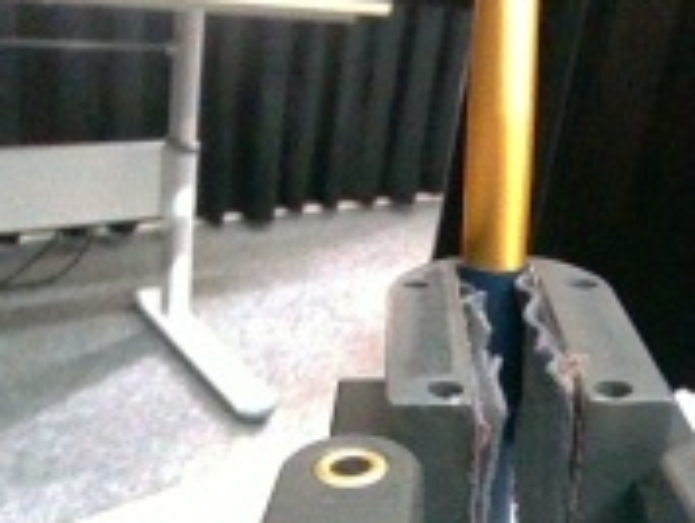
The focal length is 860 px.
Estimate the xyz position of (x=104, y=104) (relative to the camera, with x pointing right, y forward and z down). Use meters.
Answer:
(-0.551, 2.015, -0.355)

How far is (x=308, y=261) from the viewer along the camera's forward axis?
7.521ft

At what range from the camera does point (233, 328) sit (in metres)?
1.908

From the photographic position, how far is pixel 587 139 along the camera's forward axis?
141.9 cm

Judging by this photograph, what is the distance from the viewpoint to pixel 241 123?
2354 millimetres

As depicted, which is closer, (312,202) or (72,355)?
(72,355)

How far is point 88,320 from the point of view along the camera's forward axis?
1.854 m

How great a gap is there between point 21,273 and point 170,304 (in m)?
0.433

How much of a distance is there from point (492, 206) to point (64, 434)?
58.93 inches

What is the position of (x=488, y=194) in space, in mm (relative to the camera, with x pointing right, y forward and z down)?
(17, 103, -8)

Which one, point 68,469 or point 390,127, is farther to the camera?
point 390,127

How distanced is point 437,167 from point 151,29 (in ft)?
3.691

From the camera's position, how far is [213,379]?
1.632 m

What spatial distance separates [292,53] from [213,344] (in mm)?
941

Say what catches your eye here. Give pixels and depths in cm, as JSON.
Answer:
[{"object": "slim paintbrush", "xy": [496, 88], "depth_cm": 10.0}]

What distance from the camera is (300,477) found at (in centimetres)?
6.9

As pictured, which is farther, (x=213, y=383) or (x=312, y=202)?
(x=312, y=202)

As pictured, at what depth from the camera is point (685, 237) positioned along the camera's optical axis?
1.303 meters
